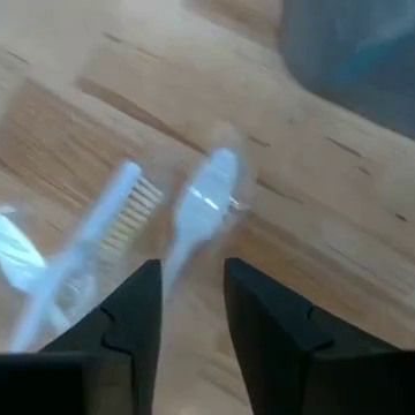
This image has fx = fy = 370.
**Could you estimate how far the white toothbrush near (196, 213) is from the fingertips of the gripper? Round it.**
3 centimeters.

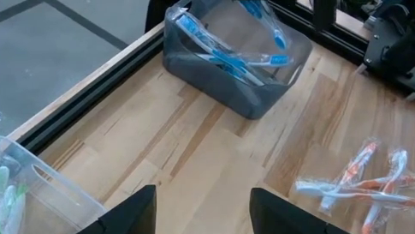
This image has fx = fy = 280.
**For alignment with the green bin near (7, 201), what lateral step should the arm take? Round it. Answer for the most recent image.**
Left: 17 centimeters.

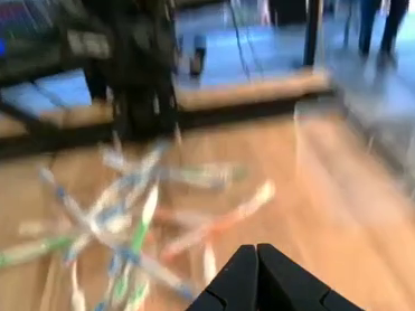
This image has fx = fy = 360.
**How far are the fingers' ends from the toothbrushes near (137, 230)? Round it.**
38 centimeters.

